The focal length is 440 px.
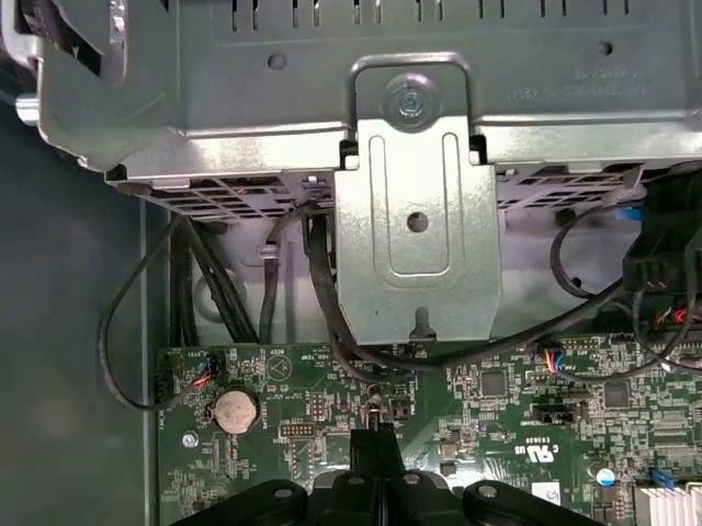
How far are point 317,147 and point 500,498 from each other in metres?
0.105

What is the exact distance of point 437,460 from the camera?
0.675ft

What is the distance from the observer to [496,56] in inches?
5.16

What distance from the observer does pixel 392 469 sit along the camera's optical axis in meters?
0.121

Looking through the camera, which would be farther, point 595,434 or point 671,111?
point 595,434

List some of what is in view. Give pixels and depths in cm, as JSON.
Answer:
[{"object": "folded metal bracket", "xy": [417, 247], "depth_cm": 12.9}, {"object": "drive cage", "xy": [328, 88], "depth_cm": 13.2}]

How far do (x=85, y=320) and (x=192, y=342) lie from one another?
0.221ft

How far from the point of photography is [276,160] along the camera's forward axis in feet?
0.438

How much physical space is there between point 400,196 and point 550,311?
0.133m

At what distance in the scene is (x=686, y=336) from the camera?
20.0 cm

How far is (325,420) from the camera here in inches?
8.19

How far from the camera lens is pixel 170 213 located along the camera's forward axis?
224mm

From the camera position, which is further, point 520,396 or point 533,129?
point 520,396

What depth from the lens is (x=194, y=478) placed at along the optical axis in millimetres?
208

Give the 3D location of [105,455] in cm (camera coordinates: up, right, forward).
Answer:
(-7.5, -9.6, 17.1)

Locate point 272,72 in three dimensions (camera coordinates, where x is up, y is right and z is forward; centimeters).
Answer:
(6.0, -2.3, 13.3)

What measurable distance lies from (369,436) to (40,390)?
0.106 metres

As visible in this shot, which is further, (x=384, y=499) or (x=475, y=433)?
(x=475, y=433)
